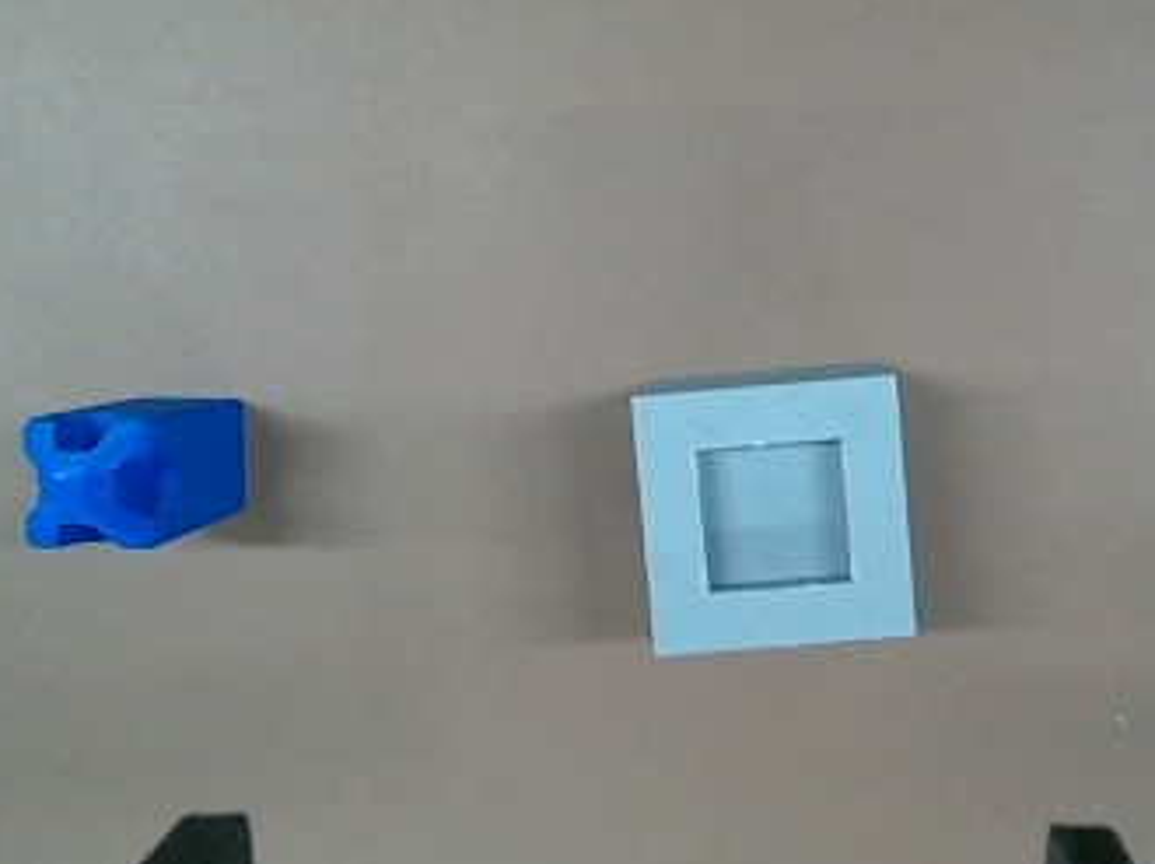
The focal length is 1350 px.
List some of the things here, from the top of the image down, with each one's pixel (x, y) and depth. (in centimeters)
blue plastic block: [131, 473], 46.1 cm
blue plastic block: [775, 512], 47.0 cm

